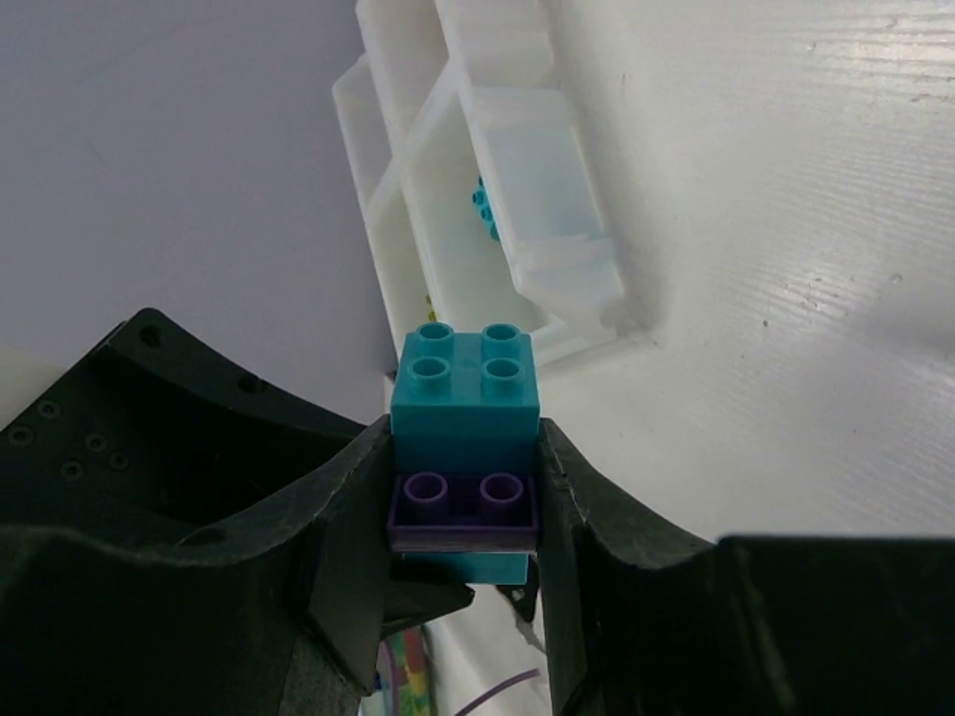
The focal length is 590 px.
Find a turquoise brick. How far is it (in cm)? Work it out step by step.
Pixel: (466, 406)
Edge pixels: (393, 397), (538, 399)
Size in pixels = √((538 − 393)² + (399 − 397)²) = 145 px
Physical size ≈ 3.1 cm
Distance from the camera = focal length × physical size ÷ size in pixels = 590 × 3.1 ÷ 145 = 12.6 cm
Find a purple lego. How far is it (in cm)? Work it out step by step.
Pixel: (442, 513)
Edge pixels: (463, 475), (463, 551)
Size in pixels = 551 − 475 = 76 px
Physical size ≈ 1.7 cm
Distance from the camera = focal length × physical size ÷ size in pixels = 590 × 1.7 ÷ 76 = 13.2 cm
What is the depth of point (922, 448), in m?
0.231
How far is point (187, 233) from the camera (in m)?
0.635
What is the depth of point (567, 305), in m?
0.338
